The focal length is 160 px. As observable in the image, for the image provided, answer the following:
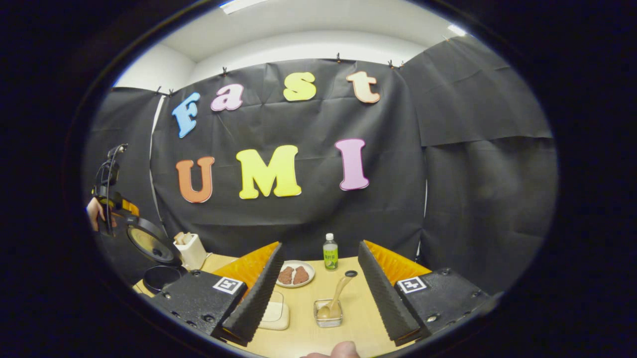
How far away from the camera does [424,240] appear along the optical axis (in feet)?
2.562

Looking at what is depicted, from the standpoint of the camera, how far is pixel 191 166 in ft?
2.420

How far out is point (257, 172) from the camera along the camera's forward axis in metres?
0.817

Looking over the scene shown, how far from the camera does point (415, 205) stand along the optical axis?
0.829m

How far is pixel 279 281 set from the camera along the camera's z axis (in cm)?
52.0

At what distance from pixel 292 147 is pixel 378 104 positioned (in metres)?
0.612

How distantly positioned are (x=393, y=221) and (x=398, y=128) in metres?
0.631

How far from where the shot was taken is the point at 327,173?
0.837 m

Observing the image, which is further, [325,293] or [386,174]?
[386,174]

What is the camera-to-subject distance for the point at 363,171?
0.844 meters

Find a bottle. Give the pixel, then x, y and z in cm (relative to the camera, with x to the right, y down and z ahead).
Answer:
[330, 253], at (4.6, 32.7, 59.1)

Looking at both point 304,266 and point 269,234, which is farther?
point 269,234

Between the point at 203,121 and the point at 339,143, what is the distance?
2.800 ft

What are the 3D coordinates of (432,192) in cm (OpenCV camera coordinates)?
(64.4, 6.8, 74.4)

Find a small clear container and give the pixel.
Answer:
(328, 314)

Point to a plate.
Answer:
(295,274)

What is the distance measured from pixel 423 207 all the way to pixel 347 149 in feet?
2.019

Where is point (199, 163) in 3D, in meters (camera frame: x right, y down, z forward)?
(-0.704, -0.125, 0.750)

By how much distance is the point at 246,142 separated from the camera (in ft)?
2.644
